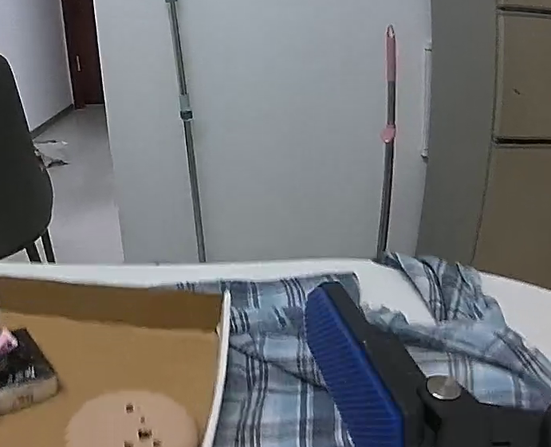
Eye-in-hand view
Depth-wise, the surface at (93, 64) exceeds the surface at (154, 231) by 2.2 m.
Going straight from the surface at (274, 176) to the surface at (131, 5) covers 0.6 m.
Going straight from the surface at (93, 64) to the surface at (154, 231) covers 2.8 m.
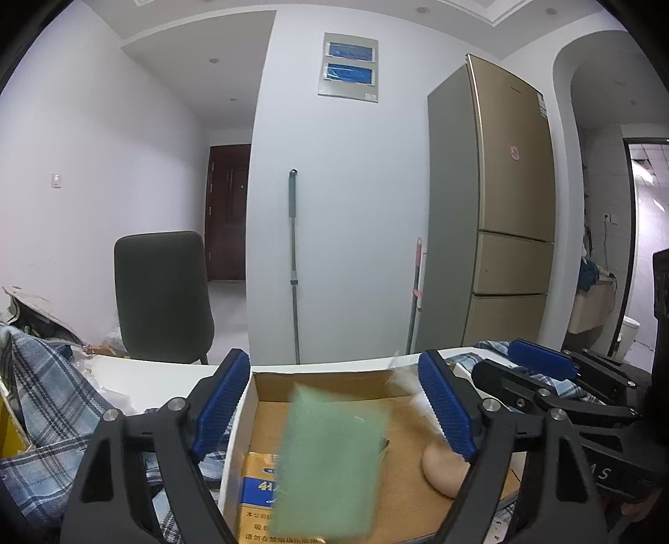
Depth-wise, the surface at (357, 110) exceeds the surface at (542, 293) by 0.2 m.
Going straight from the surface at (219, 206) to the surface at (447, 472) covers 4.1 m.
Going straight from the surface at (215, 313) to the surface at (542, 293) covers 2.9 m.
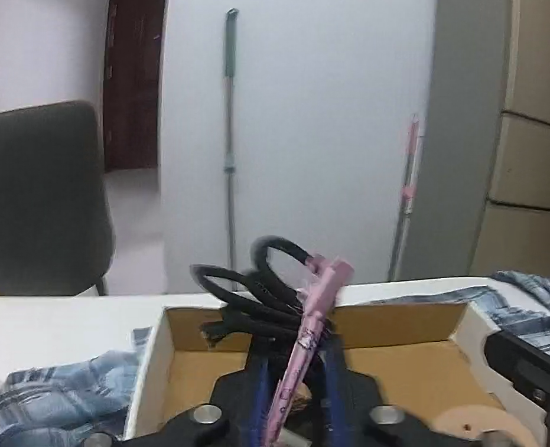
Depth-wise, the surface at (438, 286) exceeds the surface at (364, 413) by 0.3 m.
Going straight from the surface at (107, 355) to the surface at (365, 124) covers 1.2 m.
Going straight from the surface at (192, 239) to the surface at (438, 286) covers 1.1 m.
